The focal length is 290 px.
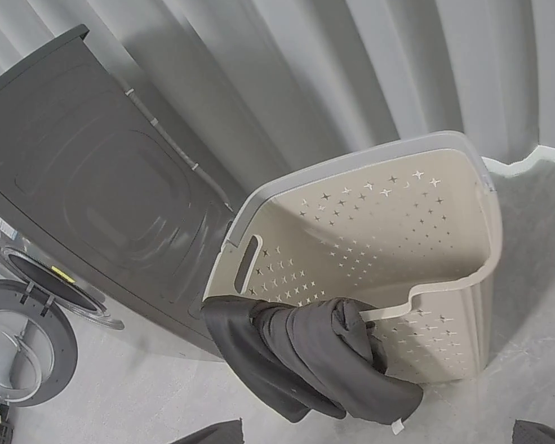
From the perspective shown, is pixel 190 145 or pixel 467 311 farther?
pixel 190 145

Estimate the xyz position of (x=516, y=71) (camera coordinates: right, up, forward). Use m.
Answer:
(0.502, 0.377, 0.495)

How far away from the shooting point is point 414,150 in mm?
387

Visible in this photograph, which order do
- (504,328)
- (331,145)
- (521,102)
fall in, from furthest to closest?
(331,145) > (521,102) > (504,328)

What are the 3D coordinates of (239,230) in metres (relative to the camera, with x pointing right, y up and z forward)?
(-0.063, -0.013, 0.501)

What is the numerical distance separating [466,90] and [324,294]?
0.611 metres

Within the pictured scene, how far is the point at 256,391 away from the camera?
0.417 m

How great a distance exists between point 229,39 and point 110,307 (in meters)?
0.688

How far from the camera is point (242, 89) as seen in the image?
0.779 meters

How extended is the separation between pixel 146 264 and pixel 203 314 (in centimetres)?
33.9

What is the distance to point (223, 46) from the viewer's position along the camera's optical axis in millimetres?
713

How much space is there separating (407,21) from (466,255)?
1.663ft

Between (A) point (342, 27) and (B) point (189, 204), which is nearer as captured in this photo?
(A) point (342, 27)

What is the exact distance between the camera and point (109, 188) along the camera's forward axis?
624 millimetres

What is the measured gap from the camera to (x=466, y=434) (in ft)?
1.100

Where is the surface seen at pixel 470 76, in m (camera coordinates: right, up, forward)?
(0.426, 0.373, 0.575)

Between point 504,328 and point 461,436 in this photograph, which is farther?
point 504,328

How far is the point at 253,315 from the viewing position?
34.5 cm

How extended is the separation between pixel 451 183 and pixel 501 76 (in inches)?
15.14

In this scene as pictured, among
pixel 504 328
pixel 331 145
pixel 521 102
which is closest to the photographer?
pixel 504 328

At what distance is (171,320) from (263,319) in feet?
1.348

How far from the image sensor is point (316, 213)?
538 mm

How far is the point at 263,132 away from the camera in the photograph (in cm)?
87.4
